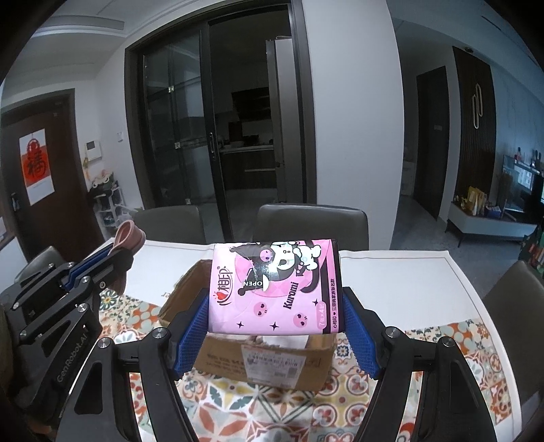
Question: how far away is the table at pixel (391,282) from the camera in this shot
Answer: Approx. 0.459 m

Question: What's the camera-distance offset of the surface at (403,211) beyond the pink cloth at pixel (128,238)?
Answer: Approx. 2.378 m

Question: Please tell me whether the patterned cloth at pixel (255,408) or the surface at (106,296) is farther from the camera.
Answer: The surface at (106,296)

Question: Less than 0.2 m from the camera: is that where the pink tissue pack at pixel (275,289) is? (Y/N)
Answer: Y

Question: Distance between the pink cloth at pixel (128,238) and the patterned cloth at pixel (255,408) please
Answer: Approx. 0.301 m

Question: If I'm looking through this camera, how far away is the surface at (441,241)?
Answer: Approx. 1.784 m

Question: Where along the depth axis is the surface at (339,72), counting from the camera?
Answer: Approx. 0.936 m

